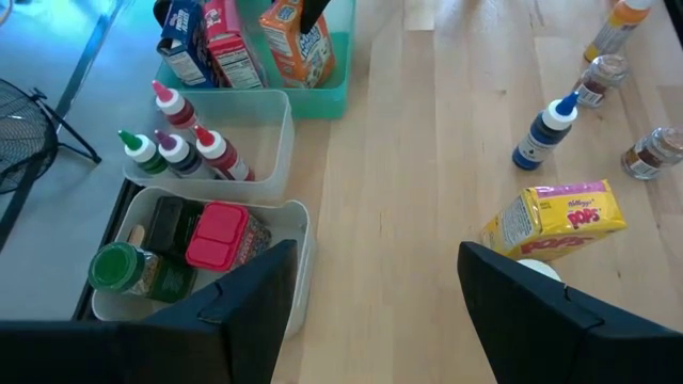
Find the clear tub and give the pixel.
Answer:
(303, 271)

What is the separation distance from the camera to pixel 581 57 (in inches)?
18.79

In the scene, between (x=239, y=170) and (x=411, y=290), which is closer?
(x=411, y=290)

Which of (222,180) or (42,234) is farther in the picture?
(42,234)

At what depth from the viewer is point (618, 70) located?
395 millimetres

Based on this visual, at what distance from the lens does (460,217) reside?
40.2 centimetres

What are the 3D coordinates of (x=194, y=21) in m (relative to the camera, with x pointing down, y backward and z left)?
(-0.203, -0.401, 0.176)

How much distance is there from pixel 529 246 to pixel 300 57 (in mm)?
331

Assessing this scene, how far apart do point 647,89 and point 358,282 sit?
17.76 inches

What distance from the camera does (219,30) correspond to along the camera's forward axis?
385 millimetres

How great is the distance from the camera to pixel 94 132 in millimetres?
1609

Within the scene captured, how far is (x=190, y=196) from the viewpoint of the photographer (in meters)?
0.40

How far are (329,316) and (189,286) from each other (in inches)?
6.33

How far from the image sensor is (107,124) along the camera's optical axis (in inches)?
63.96

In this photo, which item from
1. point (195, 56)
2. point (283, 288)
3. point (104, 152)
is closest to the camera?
point (283, 288)

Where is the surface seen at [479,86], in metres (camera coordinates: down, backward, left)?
(-0.150, -0.474, -0.186)

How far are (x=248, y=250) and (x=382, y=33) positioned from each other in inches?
15.27

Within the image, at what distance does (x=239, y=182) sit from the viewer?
1.225 ft
